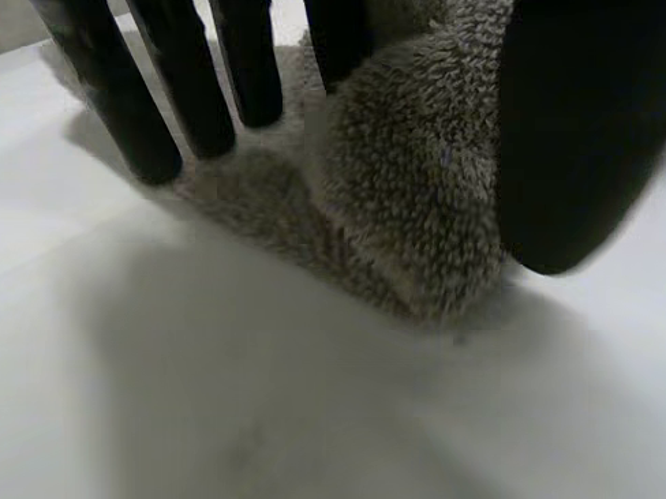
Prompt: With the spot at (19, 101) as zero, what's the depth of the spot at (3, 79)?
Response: 3.0 inches.

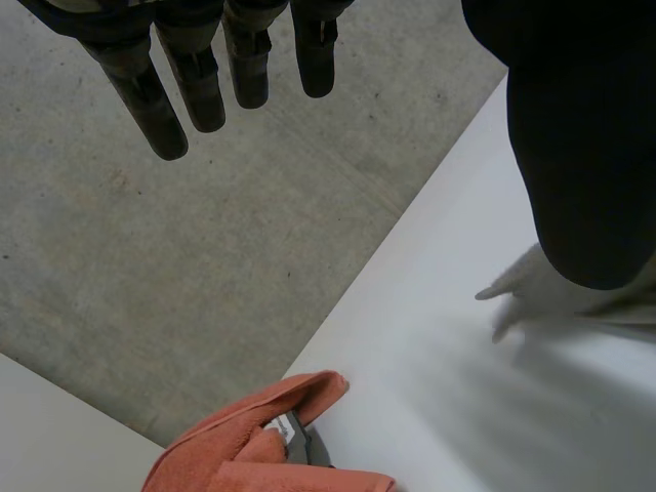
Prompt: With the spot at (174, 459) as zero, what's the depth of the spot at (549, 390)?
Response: -6.4 inches.

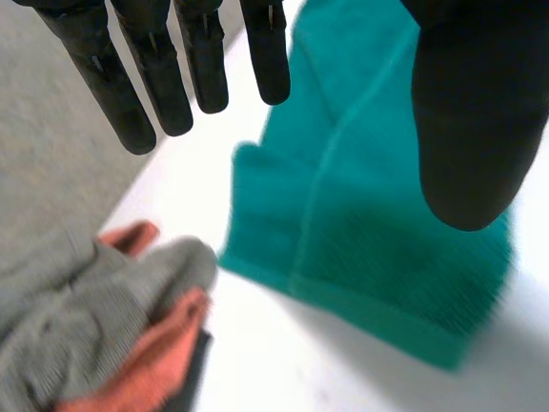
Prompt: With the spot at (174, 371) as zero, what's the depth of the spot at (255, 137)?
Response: 5.9 inches.

